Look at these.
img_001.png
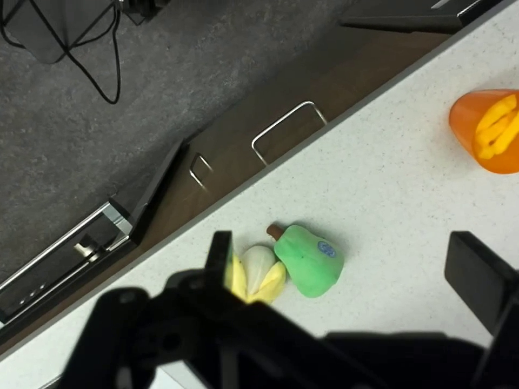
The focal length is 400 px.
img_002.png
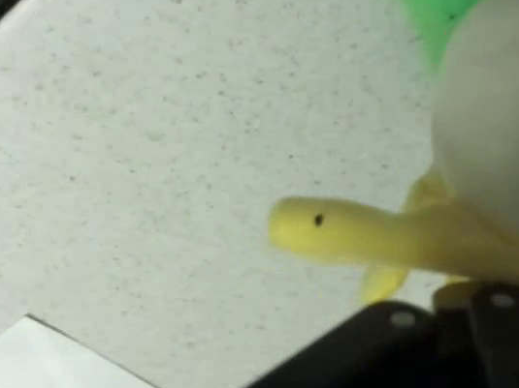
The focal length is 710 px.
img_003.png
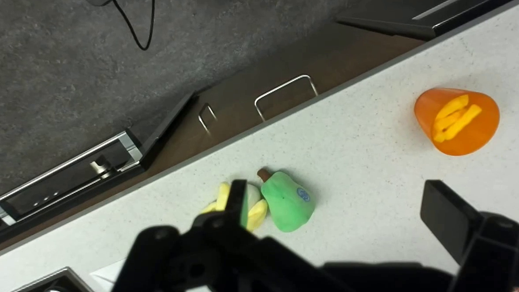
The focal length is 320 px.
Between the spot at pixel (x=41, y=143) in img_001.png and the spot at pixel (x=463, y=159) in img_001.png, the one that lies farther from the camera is the spot at pixel (x=41, y=143) in img_001.png.
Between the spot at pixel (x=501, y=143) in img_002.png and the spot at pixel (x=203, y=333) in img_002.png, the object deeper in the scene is the spot at pixel (x=203, y=333) in img_002.png.
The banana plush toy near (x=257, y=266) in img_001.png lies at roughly 46.5 centimetres from the camera.
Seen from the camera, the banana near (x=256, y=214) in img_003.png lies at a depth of 46.3 centimetres.
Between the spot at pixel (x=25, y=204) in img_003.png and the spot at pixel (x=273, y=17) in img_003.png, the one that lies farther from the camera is the spot at pixel (x=273, y=17) in img_003.png.
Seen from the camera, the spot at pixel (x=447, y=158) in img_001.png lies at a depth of 44.8 centimetres.
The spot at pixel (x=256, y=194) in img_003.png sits 47.2 centimetres from the camera.
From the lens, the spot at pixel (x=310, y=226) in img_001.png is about 48.6 centimetres away.
